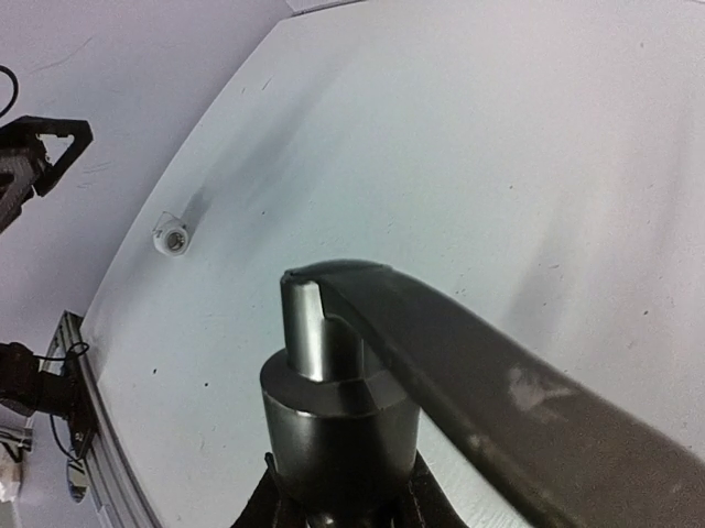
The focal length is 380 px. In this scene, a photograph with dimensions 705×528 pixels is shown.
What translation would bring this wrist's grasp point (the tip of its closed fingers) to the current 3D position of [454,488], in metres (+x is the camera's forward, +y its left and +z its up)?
(0.091, -0.060, -0.077)

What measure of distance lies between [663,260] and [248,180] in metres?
0.41

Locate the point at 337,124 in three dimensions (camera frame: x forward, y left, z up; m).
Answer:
(0.378, 0.007, 0.146)

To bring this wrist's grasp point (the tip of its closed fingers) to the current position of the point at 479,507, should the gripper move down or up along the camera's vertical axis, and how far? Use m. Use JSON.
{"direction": "down", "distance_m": 0.084}

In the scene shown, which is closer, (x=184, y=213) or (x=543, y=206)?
(x=543, y=206)

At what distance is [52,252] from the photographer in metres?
0.52

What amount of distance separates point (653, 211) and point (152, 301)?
517 mm

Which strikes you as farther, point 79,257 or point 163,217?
point 79,257

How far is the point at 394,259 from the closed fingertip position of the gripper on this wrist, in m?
0.19

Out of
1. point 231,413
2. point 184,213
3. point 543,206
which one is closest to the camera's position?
point 543,206

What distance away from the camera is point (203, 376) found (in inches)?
13.18

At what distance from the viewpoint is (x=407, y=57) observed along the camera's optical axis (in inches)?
14.46

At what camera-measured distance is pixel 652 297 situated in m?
0.17

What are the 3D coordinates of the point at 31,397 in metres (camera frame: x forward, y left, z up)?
(0.369, 0.422, -0.179)

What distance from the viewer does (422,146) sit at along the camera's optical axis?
0.992 ft

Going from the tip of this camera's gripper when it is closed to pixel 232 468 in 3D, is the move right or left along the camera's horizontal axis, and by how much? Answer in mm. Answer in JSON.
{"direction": "left", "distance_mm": 94}

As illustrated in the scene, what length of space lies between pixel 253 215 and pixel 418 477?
1.147 ft

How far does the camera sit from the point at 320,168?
0.36 m

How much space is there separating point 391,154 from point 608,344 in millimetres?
228

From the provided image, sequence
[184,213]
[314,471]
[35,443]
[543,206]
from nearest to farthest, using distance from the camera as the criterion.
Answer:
[314,471], [543,206], [184,213], [35,443]

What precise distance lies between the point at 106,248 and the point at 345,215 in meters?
0.50

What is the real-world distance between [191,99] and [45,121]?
0.44m

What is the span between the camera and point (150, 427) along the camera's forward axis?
35.2cm

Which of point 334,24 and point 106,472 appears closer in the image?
point 106,472

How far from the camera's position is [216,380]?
32.3 cm

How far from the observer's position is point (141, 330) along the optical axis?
0.43m

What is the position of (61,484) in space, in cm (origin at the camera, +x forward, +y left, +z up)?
(41.6, 45.2, -35.0)
